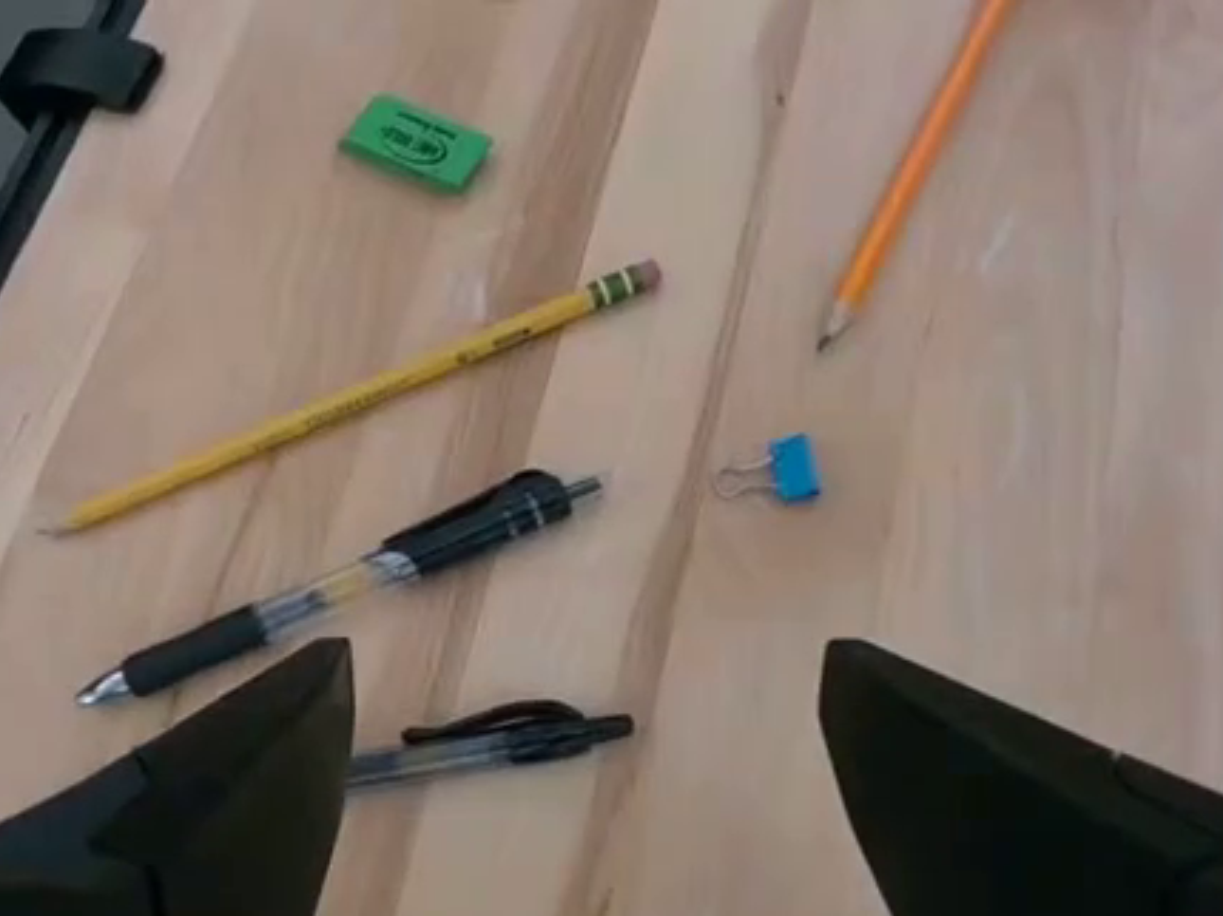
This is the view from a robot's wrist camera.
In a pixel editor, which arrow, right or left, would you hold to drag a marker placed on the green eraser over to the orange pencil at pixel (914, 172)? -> right
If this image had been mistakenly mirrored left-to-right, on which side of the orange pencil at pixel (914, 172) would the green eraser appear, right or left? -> right
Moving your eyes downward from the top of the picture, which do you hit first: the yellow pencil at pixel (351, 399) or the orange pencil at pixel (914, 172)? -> the orange pencil
